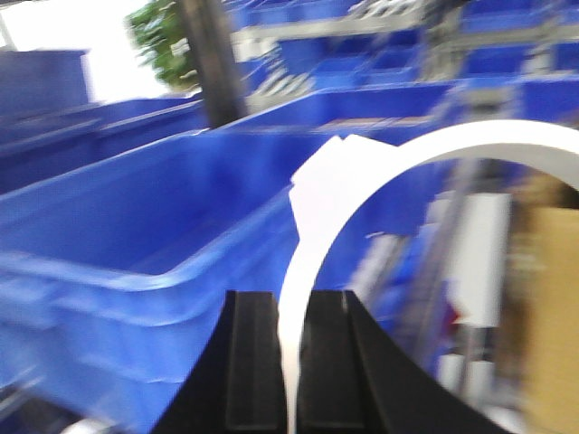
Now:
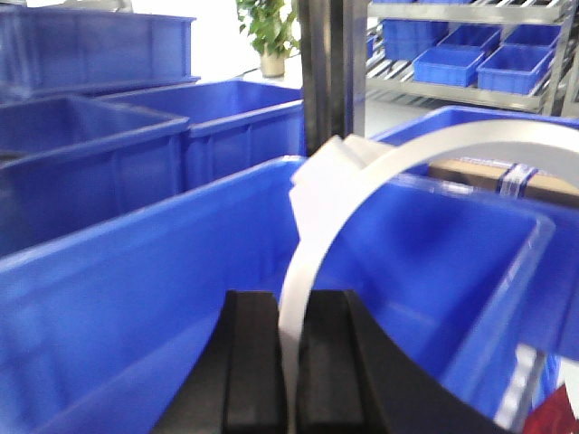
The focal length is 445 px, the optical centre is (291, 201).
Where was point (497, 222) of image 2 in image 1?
hidden
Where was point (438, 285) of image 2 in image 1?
hidden
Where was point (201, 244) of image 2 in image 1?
[118, 202]
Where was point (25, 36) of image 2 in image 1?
out of view
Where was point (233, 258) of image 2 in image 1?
[149, 215]
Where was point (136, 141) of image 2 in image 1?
[49, 142]
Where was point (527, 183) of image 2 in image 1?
hidden
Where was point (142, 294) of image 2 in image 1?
[74, 242]
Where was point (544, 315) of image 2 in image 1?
[387, 207]
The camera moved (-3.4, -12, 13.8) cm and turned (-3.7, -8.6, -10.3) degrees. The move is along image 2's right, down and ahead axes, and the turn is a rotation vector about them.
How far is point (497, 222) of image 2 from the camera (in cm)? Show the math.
Match in image 1: hidden, so can't triangulate
Depth ≈ 45.1 cm
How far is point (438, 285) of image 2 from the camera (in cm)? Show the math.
Match in image 1: hidden, so can't triangulate
Depth ≈ 50.9 cm
